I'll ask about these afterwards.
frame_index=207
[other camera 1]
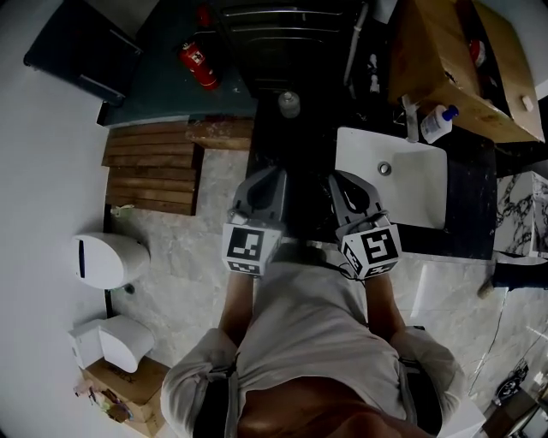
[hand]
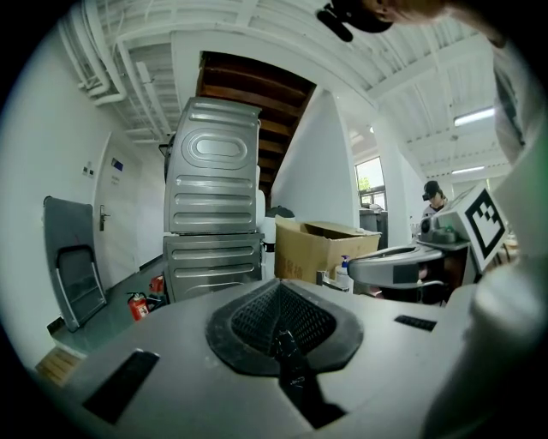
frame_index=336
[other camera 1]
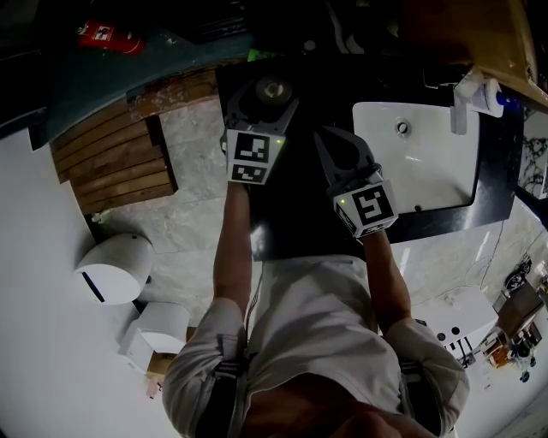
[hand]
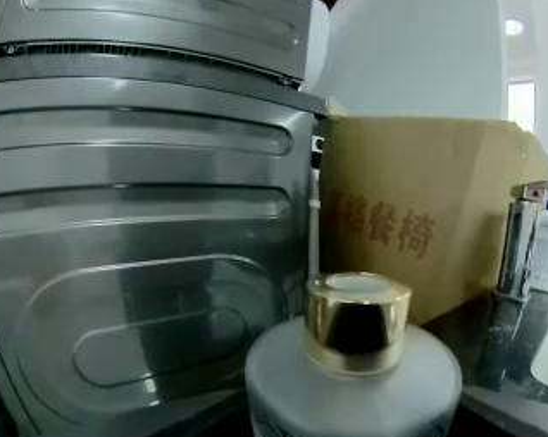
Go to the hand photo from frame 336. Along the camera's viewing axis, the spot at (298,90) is four hundred twenty-four millimetres out.
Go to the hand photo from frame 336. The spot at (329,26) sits one thousand five hundred sixteen millimetres from the camera.
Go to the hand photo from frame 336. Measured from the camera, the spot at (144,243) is three hundred twenty-seven millimetres away.
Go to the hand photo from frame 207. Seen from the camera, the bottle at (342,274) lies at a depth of five hundred twelve millimetres.
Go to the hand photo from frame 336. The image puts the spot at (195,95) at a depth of three hundred forty millimetres.
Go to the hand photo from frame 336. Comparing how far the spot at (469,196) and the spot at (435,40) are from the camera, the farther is the spot at (435,40).
